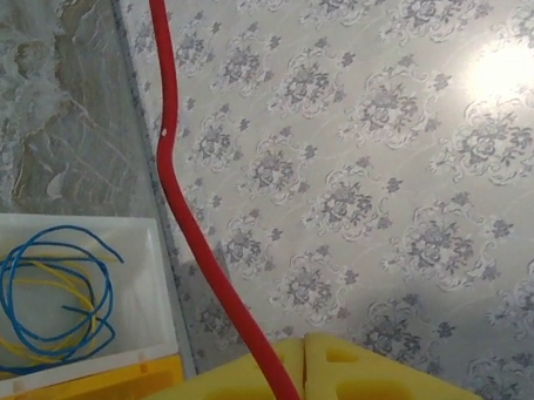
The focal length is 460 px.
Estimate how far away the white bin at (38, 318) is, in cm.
32.3
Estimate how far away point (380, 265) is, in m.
0.37
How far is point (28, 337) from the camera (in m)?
0.37
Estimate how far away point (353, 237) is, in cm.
38.9
